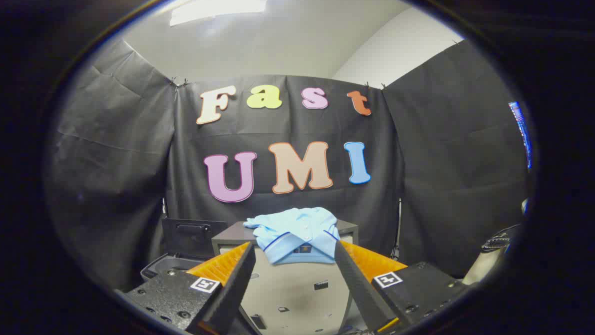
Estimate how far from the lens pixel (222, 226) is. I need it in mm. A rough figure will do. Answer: 569 mm
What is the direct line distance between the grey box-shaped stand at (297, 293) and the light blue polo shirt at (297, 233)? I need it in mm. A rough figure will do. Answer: 211 mm
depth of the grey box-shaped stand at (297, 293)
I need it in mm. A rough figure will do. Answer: 300 mm
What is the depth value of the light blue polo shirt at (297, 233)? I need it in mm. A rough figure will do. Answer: 328 mm
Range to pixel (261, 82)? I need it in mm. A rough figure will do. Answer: 947 mm
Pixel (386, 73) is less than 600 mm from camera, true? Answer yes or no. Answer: no
